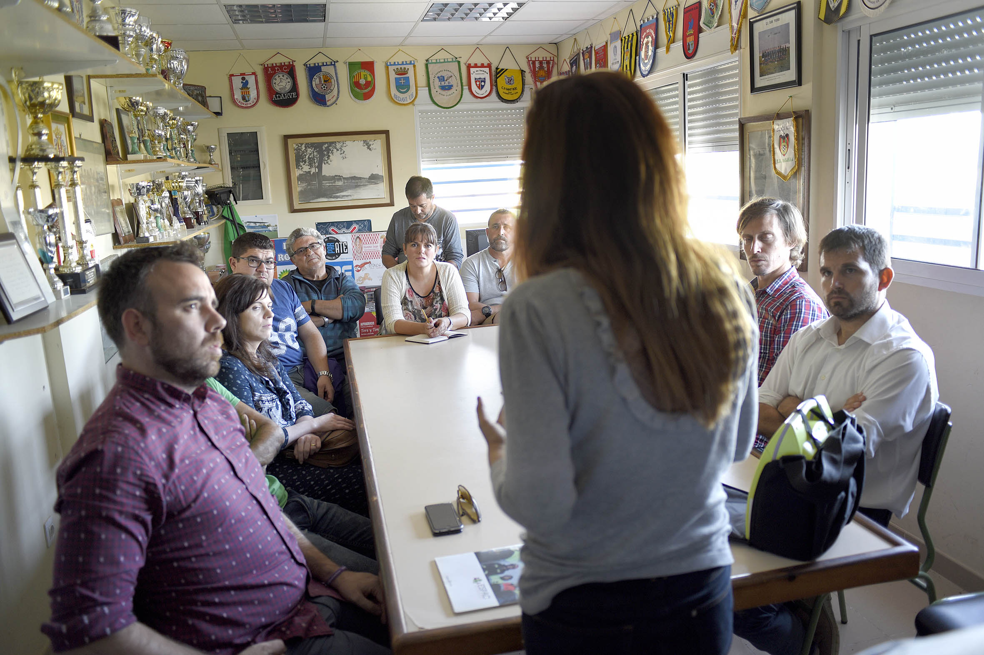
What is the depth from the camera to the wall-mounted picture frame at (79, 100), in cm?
299.8
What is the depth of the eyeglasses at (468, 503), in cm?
158.8
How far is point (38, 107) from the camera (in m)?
2.22
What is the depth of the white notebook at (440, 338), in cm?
352.0
